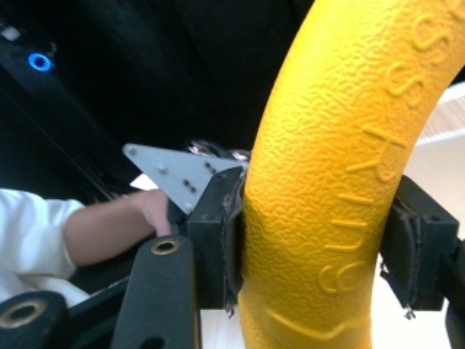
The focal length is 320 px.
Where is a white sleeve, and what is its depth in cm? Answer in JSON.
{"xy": [19, 220], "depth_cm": 42.7}
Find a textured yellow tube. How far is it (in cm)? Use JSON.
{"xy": [381, 51], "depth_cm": 6.4}
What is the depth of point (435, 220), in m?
0.073
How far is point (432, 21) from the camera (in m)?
0.063
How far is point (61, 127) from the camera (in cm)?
127.3
